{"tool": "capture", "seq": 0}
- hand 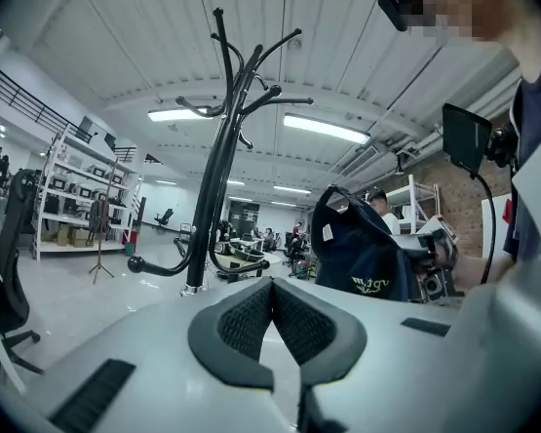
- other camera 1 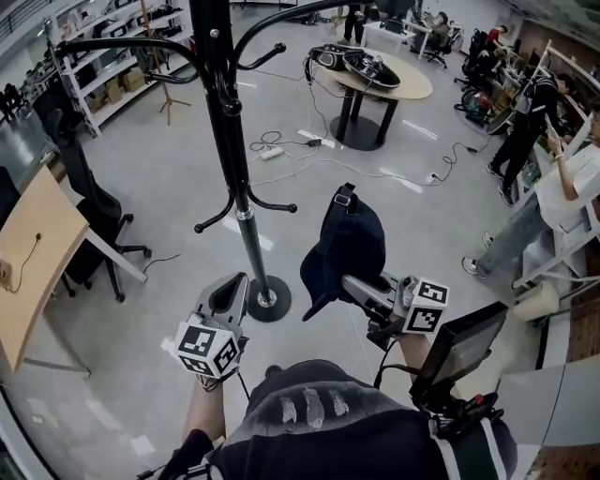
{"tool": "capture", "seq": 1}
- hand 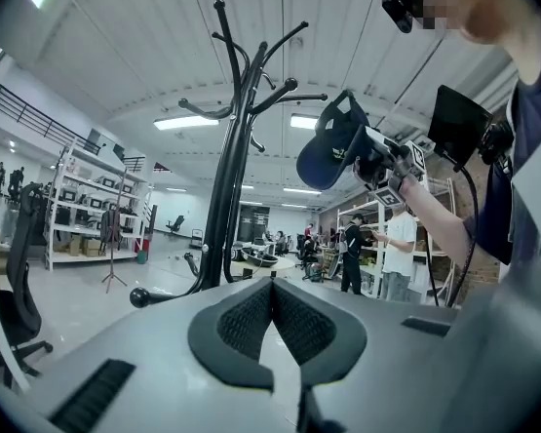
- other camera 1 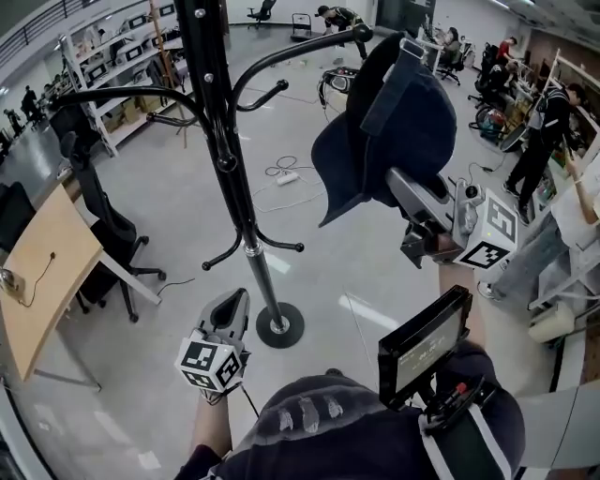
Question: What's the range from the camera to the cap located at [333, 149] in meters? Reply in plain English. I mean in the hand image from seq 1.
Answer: The cap located at [333, 149] is at a depth of 0.31 m.

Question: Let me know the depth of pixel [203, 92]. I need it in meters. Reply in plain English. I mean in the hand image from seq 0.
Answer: The range from the camera to pixel [203, 92] is 1.40 m.

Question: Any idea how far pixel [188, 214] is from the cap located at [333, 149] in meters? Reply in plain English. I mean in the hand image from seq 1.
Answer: Pixel [188, 214] and the cap located at [333, 149] sit about 5.15 m from each other.

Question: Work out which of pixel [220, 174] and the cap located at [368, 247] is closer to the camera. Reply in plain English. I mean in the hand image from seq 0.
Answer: Between pixel [220, 174] and the cap located at [368, 247], the one that comes first in depth is the cap located at [368, 247].

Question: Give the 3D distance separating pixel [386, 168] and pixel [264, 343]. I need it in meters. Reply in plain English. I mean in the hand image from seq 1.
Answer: Between pixel [386, 168] and pixel [264, 343], the distance is 1.68 m.

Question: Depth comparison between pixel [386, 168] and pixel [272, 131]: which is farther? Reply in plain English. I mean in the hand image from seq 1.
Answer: Measured from the camera, the farther of pixel [386, 168] and pixel [272, 131] is pixel [272, 131].

